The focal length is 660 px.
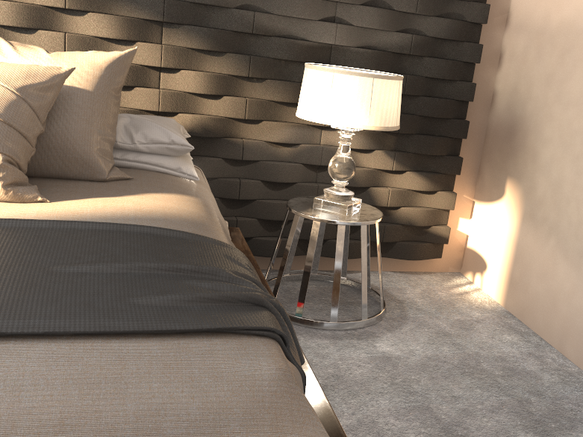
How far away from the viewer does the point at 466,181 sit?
3657 mm

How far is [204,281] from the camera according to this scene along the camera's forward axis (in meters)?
1.60

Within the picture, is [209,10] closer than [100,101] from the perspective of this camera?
No

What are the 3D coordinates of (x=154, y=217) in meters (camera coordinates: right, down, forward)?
(-0.42, 0.00, 2.09)

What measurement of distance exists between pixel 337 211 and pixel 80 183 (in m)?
1.10

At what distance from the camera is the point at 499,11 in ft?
11.2

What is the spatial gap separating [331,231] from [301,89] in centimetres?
91

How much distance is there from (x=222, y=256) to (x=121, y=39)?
1.54m

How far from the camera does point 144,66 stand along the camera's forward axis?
10.00ft

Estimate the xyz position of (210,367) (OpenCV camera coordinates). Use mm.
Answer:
(-157, 292, 1298)

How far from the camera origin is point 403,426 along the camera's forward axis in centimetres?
217

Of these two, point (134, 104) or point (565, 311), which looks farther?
point (134, 104)

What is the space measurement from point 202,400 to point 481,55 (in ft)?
8.86

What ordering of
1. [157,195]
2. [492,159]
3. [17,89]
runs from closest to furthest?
1. [17,89]
2. [157,195]
3. [492,159]

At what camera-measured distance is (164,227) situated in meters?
2.01

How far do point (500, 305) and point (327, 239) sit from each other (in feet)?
3.19

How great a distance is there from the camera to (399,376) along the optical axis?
8.23ft

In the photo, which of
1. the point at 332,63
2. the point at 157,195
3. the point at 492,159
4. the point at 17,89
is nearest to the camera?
the point at 17,89

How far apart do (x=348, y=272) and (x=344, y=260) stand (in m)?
0.26

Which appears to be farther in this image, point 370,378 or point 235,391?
point 370,378

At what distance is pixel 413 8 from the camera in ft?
10.6

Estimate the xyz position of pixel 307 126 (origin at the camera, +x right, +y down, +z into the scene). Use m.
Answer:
(0.08, -0.46, 3.29)

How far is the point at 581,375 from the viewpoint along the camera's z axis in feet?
8.71
